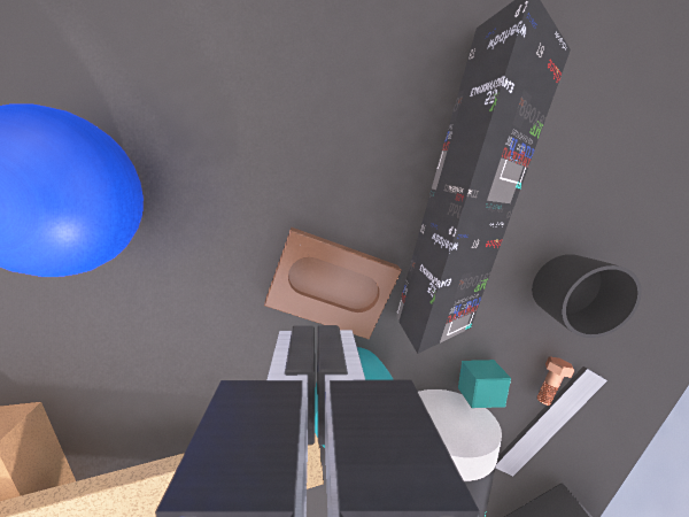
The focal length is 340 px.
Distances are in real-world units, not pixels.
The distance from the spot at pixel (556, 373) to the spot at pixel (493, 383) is 4.4 cm.
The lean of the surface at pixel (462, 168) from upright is 0 degrees.
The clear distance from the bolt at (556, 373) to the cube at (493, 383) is 2.9 cm.
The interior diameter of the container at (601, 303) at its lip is 3.5 cm.
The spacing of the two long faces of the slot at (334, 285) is 2.2 cm.
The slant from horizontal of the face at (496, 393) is 0 degrees.
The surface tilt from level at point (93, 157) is 66 degrees.
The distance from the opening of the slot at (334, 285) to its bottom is 0.5 cm.
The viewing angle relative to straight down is 18 degrees.
